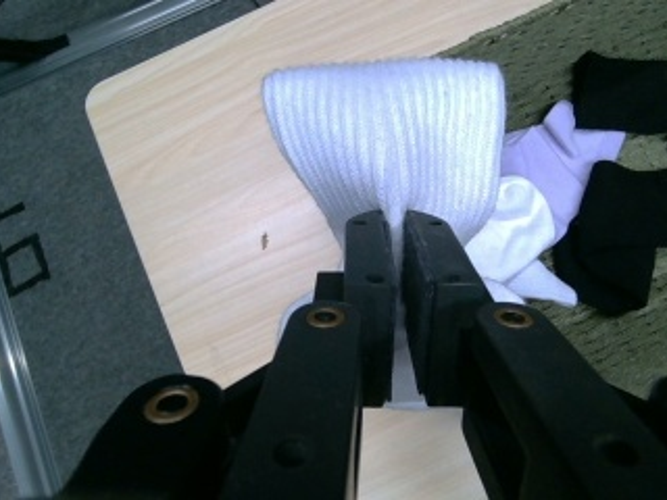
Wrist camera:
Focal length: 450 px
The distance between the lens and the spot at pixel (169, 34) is 1.21 meters.
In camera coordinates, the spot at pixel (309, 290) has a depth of 0.41 meters.
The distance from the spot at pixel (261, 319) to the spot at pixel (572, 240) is 0.28 meters.
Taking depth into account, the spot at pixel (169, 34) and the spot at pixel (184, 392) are 1.35 meters apart.
